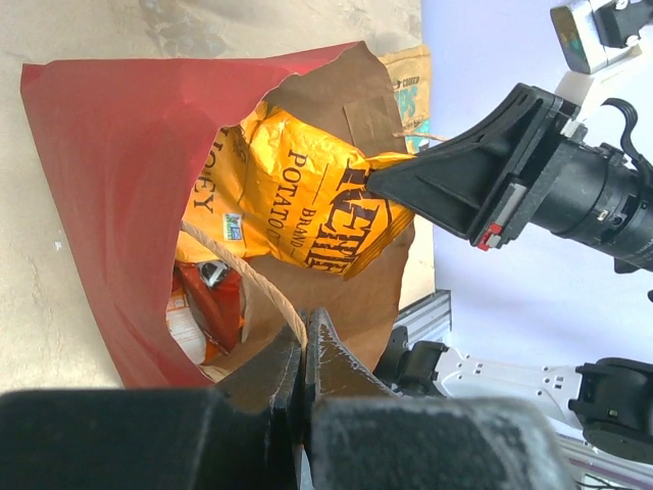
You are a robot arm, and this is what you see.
Input: closer to camera: the red chip bag at <216, 300> or the yellow-orange chip bag at <307, 204>?
Output: The yellow-orange chip bag sits closer.
Input: Looking at this photo, would you say the spot at pixel <336, 311> is nearer to the camera than the spot at pixel <348, 251>?
Output: Nope.
Input: The spot at pixel <145, 55> and the spot at pixel <148, 433>: which one is nearer to the camera?
Output: I'd say the spot at pixel <148, 433>.
Input: Tell me how far into the scene the spot at pixel <177, 32> sits, measured from the camera. Use meters.
Output: It's 0.431 meters away.
Input: Which is nearer to the camera, would you say: the spot at pixel <502, 103> or the spot at pixel <431, 381>?
Output: the spot at pixel <502, 103>
